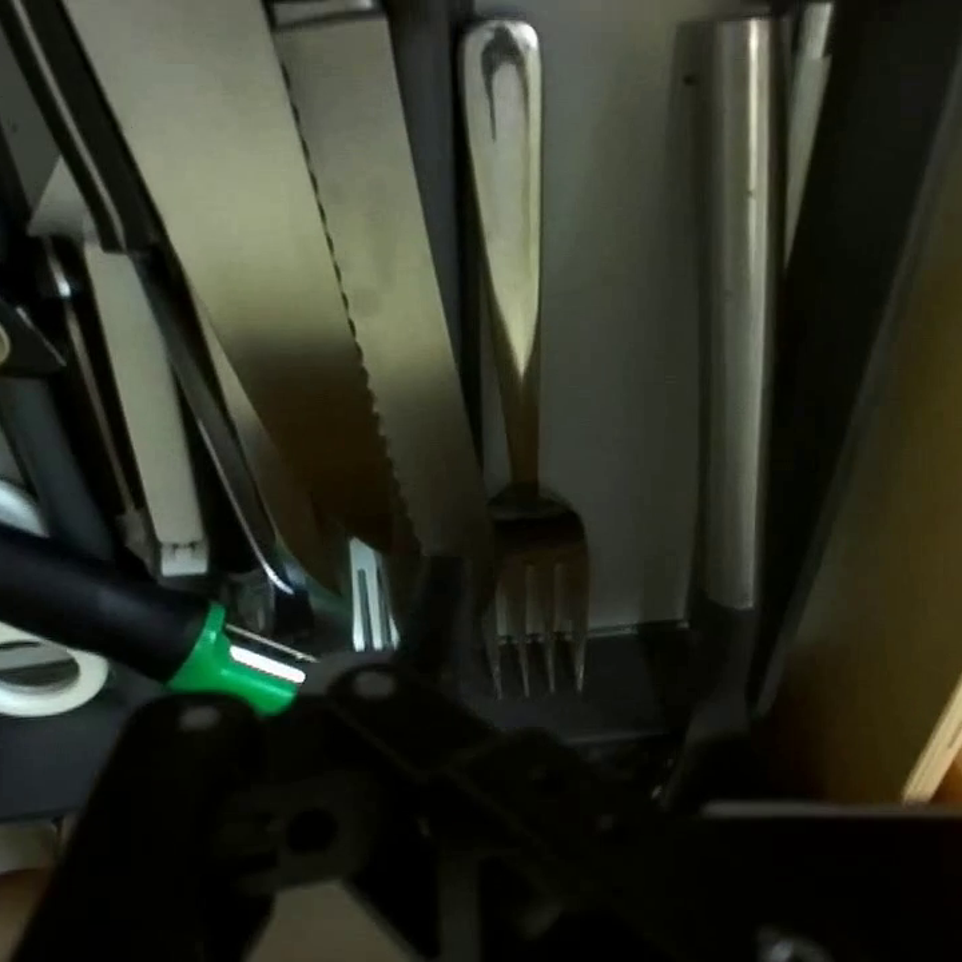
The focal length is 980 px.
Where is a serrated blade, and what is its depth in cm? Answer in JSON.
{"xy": [183, 51], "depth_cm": 19.8}
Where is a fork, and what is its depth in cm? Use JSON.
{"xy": [540, 525], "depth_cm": 31.8}
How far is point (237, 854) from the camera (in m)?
0.105
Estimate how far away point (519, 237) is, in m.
0.253
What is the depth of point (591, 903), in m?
0.078
